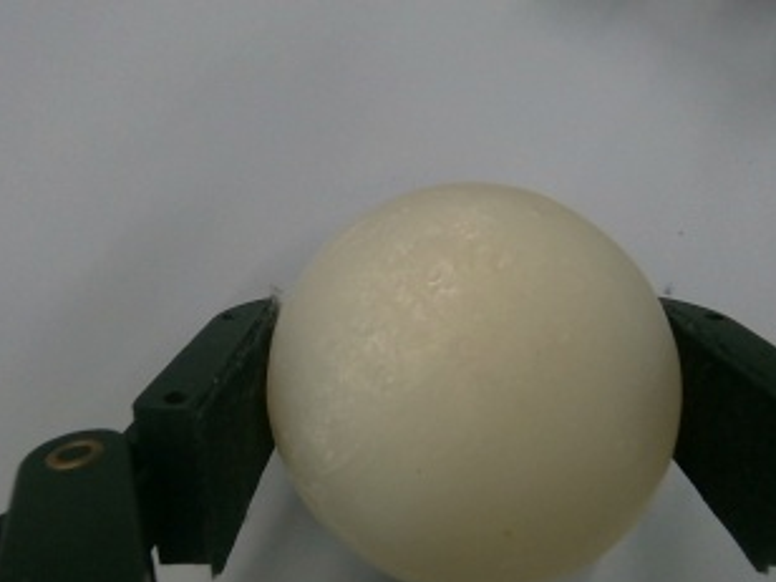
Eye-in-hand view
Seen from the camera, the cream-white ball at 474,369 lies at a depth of 7.2 cm.
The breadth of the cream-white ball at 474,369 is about 6.0 cm.
